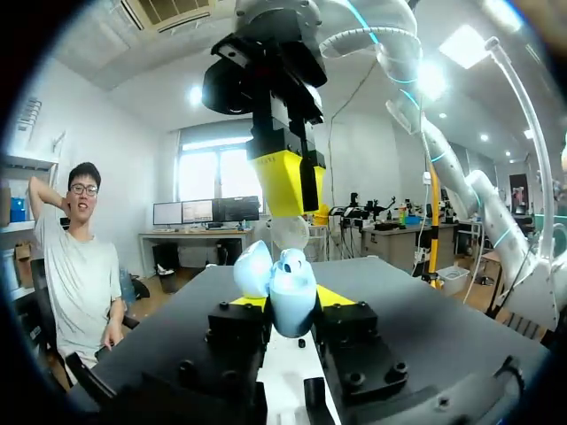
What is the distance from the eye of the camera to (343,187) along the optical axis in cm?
283.4

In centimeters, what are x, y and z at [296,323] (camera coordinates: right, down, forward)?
(0.3, 6.0, 9.2)

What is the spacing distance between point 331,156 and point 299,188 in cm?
294.1

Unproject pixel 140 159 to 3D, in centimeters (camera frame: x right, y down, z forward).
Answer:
(-229.9, -86.5, 203.9)

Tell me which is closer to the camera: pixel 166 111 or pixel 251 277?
pixel 251 277

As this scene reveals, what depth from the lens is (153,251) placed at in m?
2.27

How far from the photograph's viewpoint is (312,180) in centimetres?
13.0

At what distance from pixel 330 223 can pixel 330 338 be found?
253.2 centimetres

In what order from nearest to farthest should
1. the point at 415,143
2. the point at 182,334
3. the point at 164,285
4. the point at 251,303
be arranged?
the point at 251,303 → the point at 182,334 → the point at 164,285 → the point at 415,143

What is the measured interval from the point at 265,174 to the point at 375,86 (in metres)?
2.93

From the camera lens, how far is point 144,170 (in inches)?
85.22

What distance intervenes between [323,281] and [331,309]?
18.32 inches

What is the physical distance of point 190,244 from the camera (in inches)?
104.54

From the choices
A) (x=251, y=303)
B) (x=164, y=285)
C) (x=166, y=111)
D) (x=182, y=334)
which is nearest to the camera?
(x=251, y=303)

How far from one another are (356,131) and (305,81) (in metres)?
3.19

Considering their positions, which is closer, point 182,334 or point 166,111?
point 182,334

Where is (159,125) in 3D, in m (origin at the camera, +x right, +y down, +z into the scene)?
(-2.215, -1.536, 2.269)

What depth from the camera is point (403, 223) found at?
5.159ft

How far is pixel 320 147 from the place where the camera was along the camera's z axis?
9.265ft

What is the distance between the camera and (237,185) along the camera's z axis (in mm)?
2906

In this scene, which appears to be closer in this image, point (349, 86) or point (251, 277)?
point (251, 277)

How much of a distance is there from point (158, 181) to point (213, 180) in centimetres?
102.2

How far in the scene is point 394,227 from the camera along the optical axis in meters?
1.57
